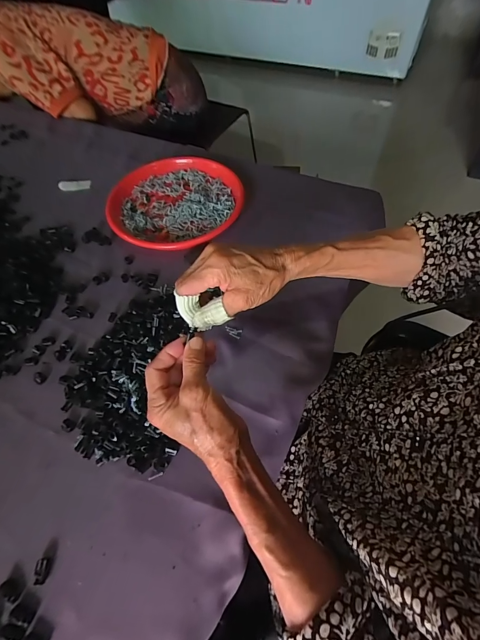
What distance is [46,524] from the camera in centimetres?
34.3

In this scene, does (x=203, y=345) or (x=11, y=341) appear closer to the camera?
(x=203, y=345)

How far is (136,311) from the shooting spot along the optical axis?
45.4 centimetres

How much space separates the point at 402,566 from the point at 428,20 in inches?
90.43

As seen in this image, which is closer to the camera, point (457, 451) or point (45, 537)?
point (457, 451)

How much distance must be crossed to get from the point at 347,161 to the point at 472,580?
7.523 ft

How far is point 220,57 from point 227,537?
2.554 meters

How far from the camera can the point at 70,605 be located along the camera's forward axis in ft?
1.014

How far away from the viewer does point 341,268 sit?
12.94 inches

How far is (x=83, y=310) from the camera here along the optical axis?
18.75 inches

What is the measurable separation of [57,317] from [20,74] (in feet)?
2.117

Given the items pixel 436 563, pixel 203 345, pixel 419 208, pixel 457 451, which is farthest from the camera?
pixel 419 208

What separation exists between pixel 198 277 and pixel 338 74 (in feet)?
6.997

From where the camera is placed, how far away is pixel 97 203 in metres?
0.601

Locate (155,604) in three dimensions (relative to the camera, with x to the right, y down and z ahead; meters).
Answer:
(-0.078, 0.263, 0.303)

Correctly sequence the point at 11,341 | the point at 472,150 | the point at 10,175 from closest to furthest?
the point at 11,341
the point at 10,175
the point at 472,150

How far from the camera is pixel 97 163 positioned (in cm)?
68.1

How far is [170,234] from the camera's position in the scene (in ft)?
1.804

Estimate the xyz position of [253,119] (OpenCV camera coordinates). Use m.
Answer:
(0.096, -1.457, 2.281)

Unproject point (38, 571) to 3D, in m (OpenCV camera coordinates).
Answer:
(-0.196, 0.244, 0.319)

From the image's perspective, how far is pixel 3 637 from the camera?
296 millimetres

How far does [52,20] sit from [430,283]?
0.980 m

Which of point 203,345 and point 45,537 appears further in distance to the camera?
point 45,537
